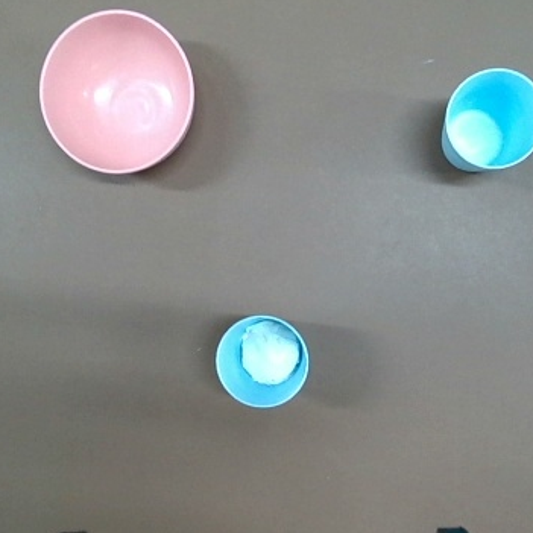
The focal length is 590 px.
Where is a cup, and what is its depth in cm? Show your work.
Position in the image: (494, 123)
Edge pixels: (494, 69), (494, 169)
Span in pixels = 169 - 69 = 100 px
Physical span: about 8.6 cm
Depth = focal length * physical span / span in pixels = 590 * 8.6 / 100 = 50.7 cm
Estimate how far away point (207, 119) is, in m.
0.548
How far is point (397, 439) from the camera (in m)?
0.570
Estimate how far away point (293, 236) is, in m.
0.556
